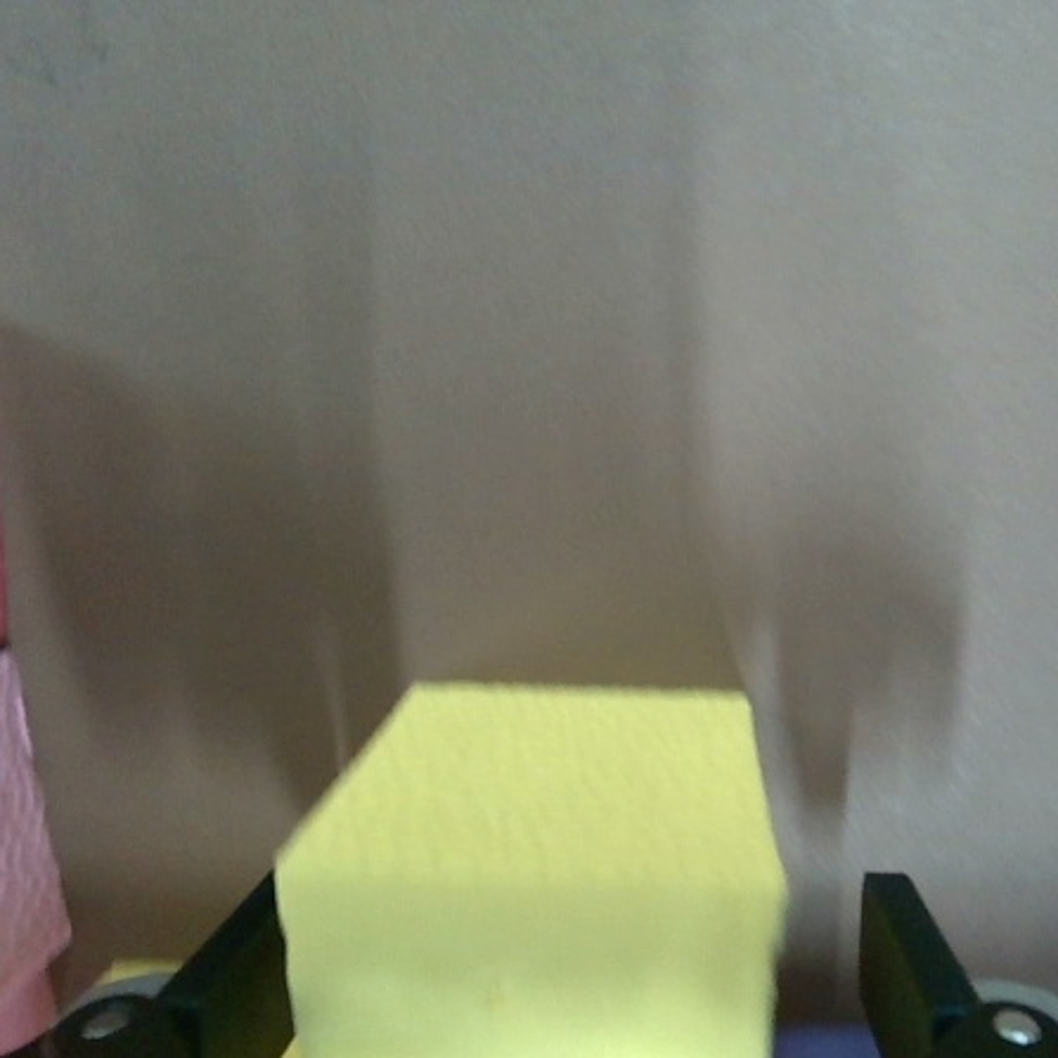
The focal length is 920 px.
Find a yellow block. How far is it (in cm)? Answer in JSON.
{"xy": [536, 914], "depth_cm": 10.8}
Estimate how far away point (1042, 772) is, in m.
0.164
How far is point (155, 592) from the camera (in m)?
0.163
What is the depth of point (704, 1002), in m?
0.110
